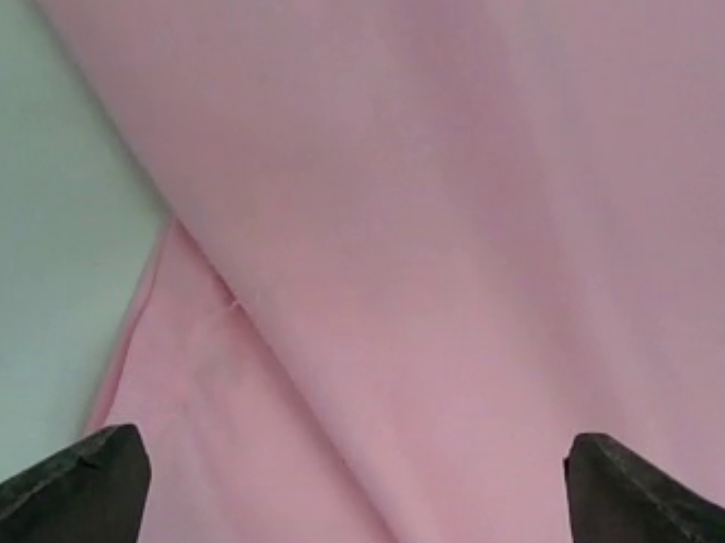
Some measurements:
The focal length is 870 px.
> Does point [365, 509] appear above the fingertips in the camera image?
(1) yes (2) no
(2) no
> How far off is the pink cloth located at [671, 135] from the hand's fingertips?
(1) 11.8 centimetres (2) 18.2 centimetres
(2) 18.2 centimetres
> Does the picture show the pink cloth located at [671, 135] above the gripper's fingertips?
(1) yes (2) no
(1) yes
